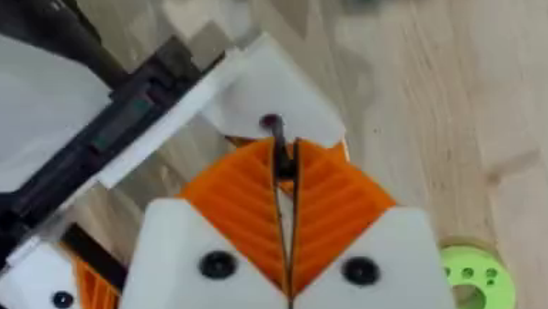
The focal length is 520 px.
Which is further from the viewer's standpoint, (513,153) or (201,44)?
(513,153)

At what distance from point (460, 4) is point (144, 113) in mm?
273

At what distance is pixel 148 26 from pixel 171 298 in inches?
11.26

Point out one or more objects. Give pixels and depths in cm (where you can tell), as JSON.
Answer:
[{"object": "white holder", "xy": [278, 86], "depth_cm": 20.8}, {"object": "thin black screw", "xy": [281, 154]}]

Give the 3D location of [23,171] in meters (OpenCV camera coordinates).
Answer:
(-0.093, 0.006, 0.194)

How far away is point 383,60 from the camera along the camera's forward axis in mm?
387

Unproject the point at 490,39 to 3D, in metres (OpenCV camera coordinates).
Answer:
(0.160, -0.086, 0.382)

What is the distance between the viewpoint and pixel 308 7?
374 mm

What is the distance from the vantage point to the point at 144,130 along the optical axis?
199mm

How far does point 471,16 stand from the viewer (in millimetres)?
377

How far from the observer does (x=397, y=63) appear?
388 millimetres

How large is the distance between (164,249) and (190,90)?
0.068 m

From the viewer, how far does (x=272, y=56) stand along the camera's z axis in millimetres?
203

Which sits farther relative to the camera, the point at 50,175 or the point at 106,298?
the point at 106,298

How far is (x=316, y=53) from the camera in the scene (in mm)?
385

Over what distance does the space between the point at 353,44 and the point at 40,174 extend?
0.251 meters

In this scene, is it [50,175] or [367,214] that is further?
[50,175]

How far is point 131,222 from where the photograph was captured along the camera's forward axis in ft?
1.408
